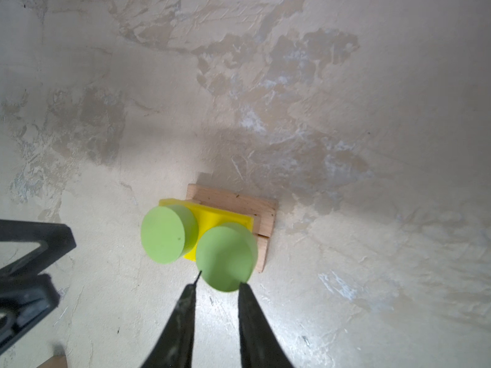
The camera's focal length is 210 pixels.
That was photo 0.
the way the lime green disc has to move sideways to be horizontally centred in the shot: right.
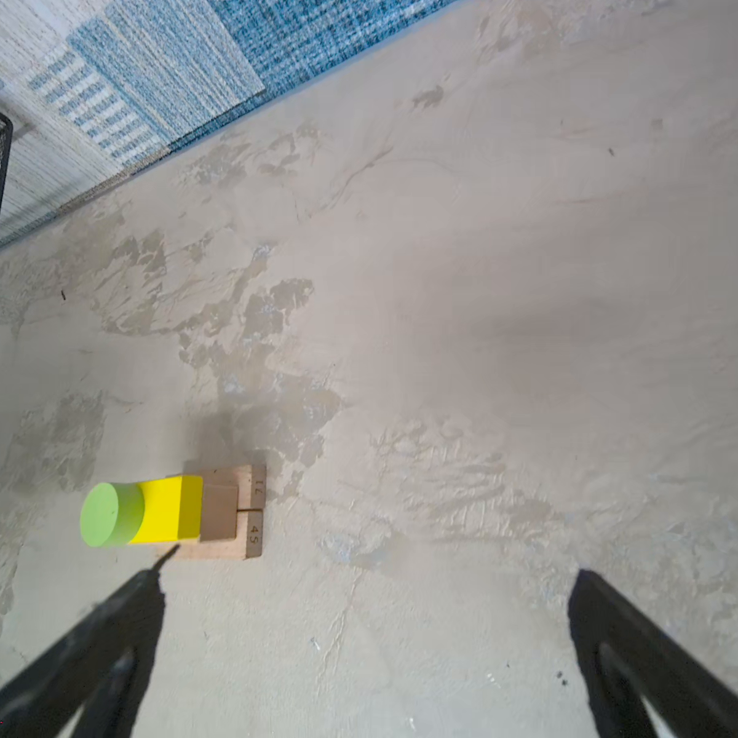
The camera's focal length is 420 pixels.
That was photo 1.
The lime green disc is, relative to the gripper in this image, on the left.
